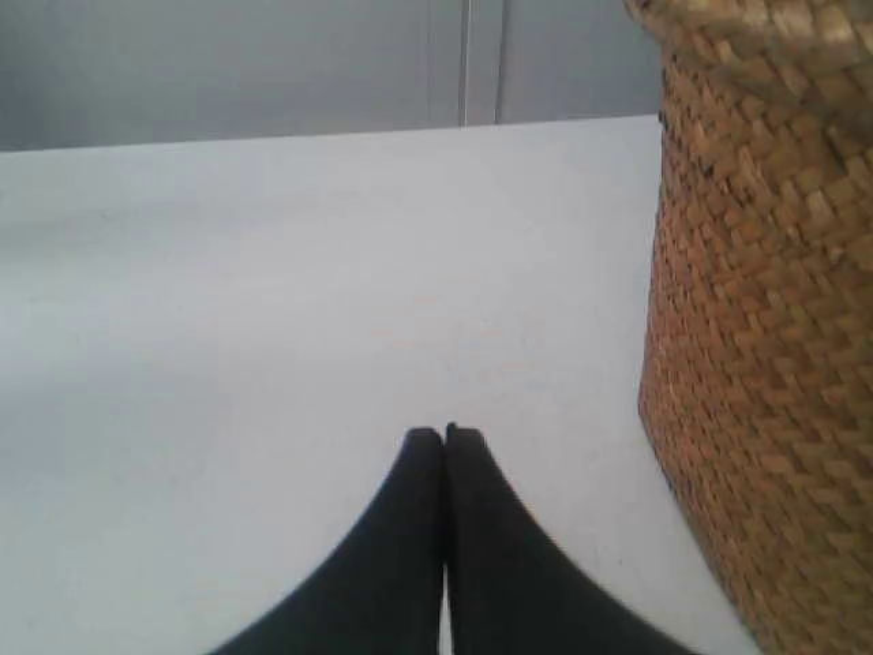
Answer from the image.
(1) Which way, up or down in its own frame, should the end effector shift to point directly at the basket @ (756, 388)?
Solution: down
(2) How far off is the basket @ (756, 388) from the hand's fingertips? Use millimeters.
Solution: 132mm
